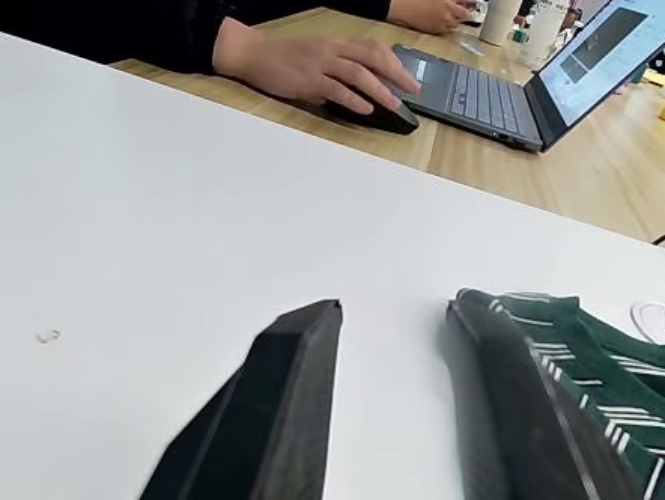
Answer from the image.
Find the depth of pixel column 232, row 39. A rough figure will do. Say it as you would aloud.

Forty-seven centimetres

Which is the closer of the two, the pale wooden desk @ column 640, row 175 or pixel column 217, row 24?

Pixel column 217, row 24

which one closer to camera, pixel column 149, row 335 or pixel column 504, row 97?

Pixel column 149, row 335

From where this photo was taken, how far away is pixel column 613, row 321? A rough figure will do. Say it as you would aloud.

Twenty-seven centimetres

